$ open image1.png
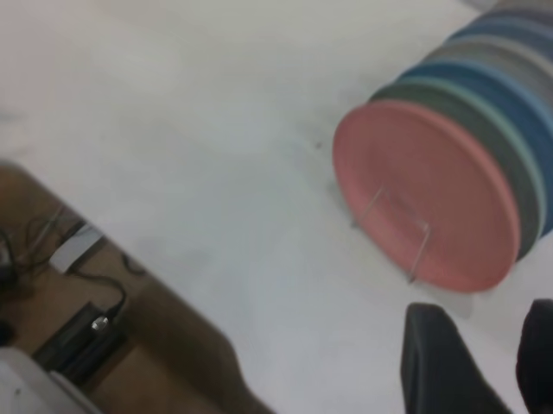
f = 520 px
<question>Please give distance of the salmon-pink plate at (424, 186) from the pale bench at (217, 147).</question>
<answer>10.0 in</answer>
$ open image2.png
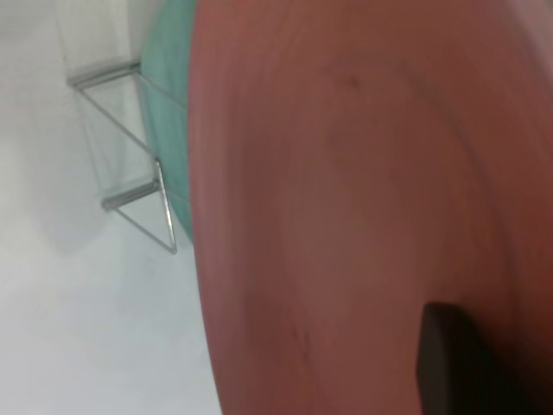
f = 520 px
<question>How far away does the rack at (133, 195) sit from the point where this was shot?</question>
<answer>14.8 in</answer>
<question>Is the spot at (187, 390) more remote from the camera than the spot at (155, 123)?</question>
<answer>Yes</answer>
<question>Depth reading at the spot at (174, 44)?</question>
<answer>11.8 in</answer>
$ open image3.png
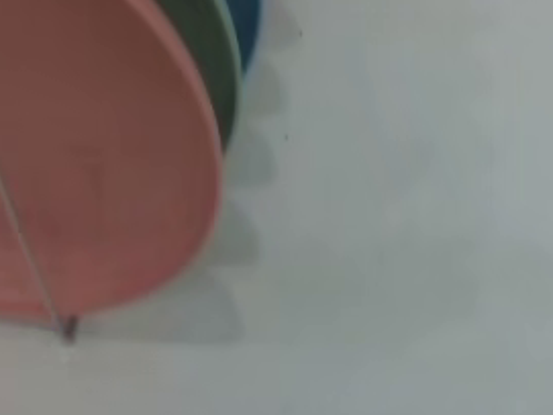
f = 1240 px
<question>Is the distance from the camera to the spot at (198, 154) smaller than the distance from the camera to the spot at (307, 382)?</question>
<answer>Yes</answer>
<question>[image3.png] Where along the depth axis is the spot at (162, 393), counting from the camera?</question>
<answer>18.1 in</answer>
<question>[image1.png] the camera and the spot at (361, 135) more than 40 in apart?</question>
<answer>No</answer>
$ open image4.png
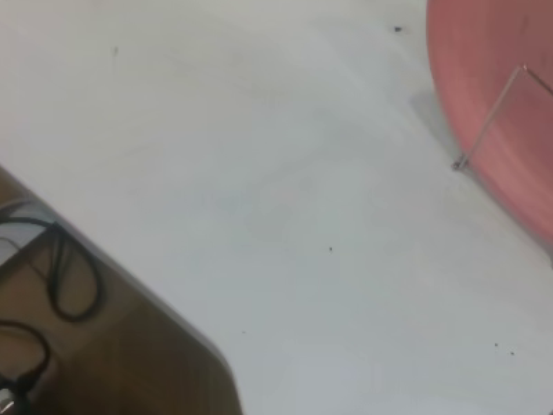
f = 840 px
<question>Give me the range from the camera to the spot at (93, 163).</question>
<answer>19.5 in</answer>
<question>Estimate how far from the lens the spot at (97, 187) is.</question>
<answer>19.2 in</answer>
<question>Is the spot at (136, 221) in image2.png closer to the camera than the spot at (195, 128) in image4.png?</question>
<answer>Yes</answer>
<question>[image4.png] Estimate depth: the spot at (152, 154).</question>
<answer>19.7 in</answer>
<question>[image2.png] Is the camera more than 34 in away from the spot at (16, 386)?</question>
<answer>No</answer>
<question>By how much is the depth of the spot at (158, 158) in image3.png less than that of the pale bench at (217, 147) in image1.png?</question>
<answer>8.0 in</answer>
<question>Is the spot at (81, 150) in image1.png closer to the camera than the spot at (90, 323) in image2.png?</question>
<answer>No</answer>
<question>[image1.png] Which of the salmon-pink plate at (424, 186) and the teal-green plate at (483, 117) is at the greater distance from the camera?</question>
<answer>The salmon-pink plate</answer>
